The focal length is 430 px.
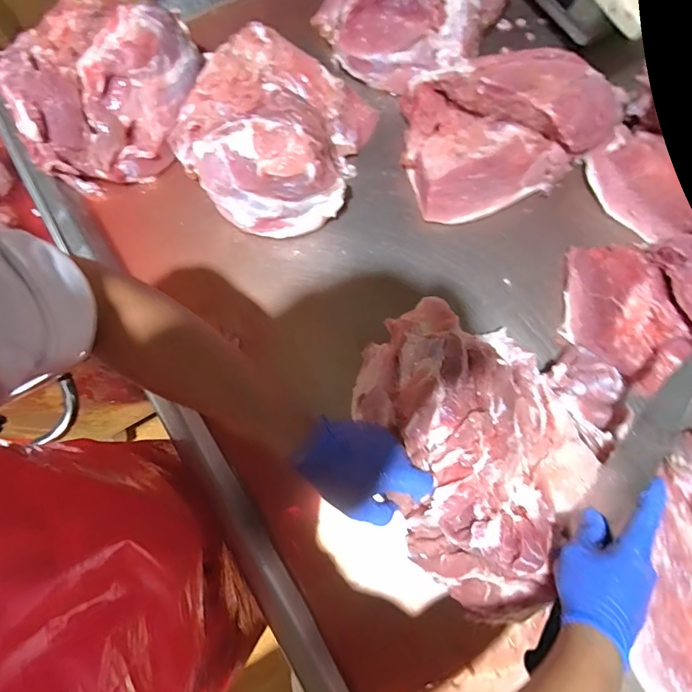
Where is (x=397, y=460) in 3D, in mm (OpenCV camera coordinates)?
(49, 109, 408)

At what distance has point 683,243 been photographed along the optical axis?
482mm

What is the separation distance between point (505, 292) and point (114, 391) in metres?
0.75

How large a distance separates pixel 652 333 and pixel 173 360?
534 millimetres

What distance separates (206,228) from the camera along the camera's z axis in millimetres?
590

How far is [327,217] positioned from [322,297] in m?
0.10

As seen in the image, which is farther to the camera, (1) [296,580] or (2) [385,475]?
(1) [296,580]

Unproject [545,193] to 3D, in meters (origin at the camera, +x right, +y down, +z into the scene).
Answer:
(0.281, -0.214, 0.601)

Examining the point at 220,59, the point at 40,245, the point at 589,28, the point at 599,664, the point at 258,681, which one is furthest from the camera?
the point at 258,681

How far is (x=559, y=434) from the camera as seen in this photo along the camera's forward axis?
457 mm

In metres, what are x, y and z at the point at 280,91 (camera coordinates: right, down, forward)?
(-0.077, -0.300, 0.503)

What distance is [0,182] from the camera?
2.526 feet

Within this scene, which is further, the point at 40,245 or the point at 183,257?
the point at 183,257

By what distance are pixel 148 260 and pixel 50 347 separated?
342 mm

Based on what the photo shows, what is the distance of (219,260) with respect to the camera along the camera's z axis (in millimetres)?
584

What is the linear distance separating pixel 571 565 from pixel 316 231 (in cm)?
47.6

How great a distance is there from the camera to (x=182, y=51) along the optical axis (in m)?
0.56

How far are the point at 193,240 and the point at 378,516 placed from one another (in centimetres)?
43.0

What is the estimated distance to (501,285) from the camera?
22.82 inches

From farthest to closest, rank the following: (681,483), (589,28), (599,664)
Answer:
(589,28) → (681,483) → (599,664)

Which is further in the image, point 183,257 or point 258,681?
point 258,681

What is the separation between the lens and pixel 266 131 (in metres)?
0.47

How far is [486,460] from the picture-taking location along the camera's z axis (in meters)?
0.43
